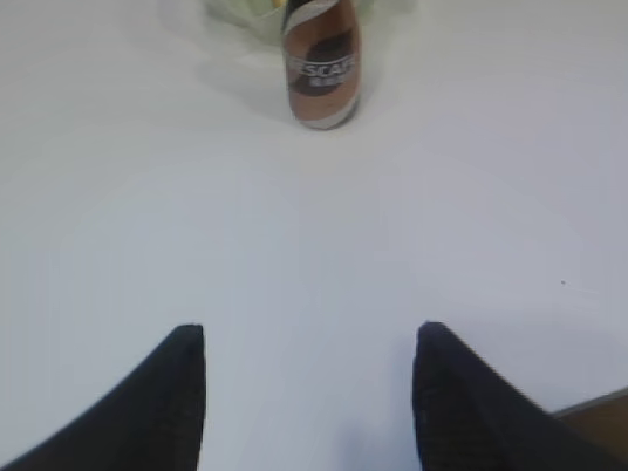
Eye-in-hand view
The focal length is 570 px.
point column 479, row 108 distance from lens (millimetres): 468
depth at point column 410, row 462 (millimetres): 319
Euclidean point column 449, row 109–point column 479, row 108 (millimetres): 24
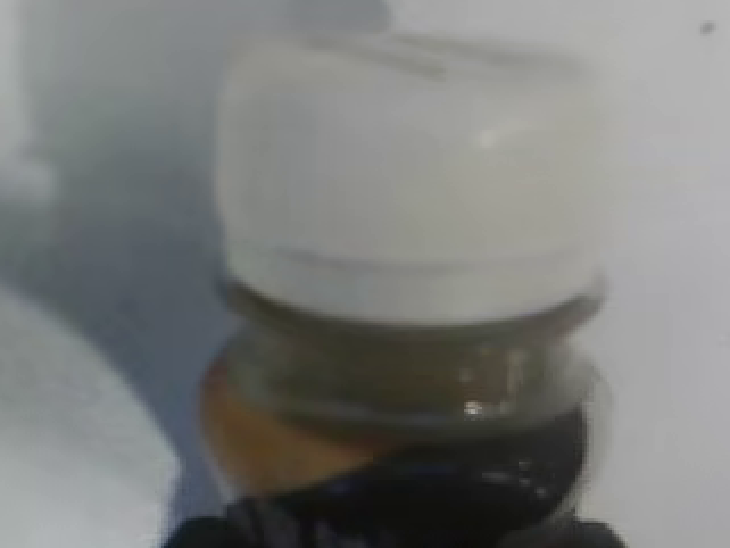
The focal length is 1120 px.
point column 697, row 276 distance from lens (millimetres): 134
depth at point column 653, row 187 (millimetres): 128
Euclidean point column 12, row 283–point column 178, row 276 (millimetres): 18
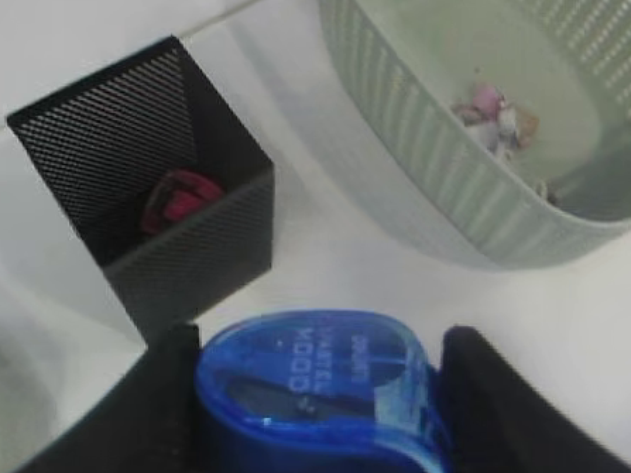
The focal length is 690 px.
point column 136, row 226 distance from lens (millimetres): 351
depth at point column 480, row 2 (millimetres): 428
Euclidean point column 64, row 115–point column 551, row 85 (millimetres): 279
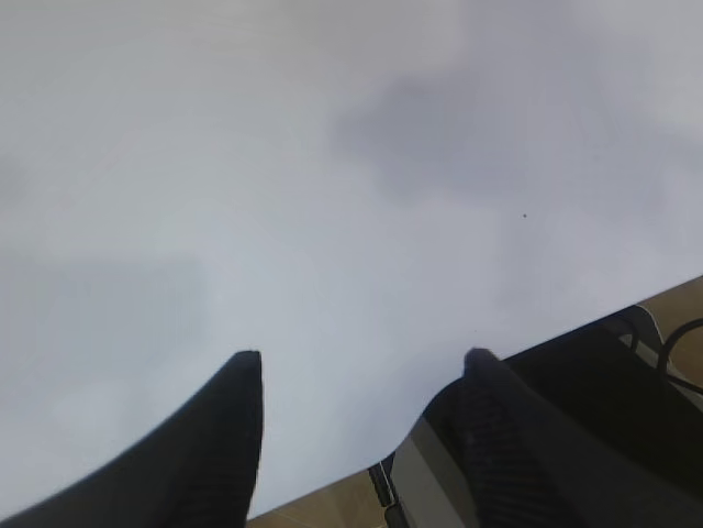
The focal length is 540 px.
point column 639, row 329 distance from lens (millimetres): 939
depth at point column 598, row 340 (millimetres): 725
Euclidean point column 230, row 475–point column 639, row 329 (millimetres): 996
